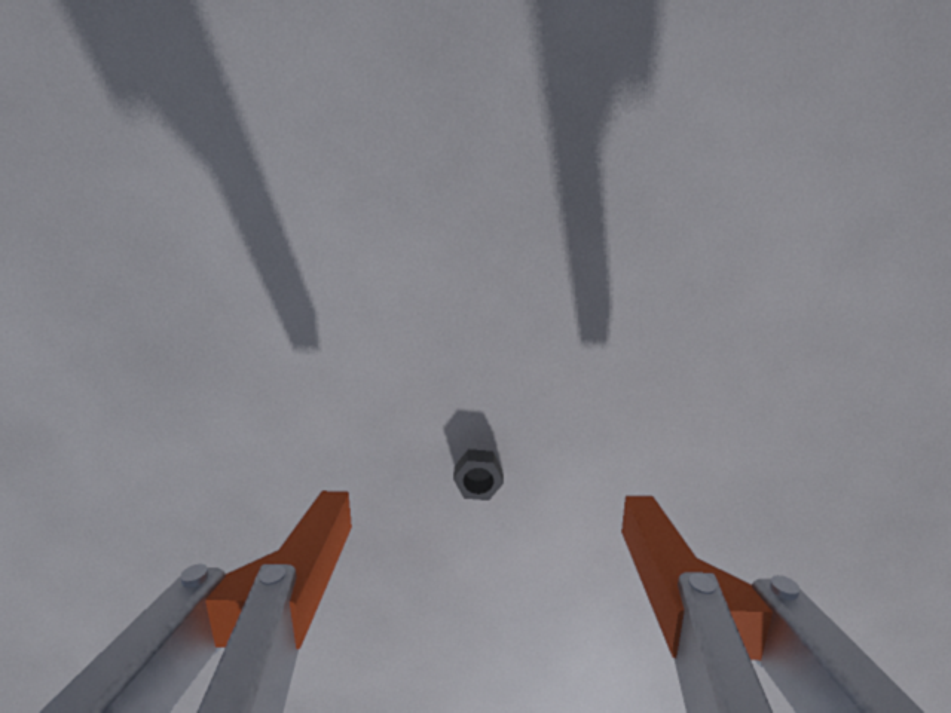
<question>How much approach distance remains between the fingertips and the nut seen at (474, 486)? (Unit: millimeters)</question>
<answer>Approx. 19 millimeters</answer>
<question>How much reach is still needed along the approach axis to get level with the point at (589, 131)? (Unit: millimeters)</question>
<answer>Approx. 19 millimeters</answer>
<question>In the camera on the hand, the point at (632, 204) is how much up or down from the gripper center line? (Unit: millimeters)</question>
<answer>Up 75 millimeters</answer>
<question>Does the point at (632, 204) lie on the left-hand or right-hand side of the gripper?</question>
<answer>Right</answer>
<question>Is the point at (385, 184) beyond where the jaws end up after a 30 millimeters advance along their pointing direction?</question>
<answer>No</answer>
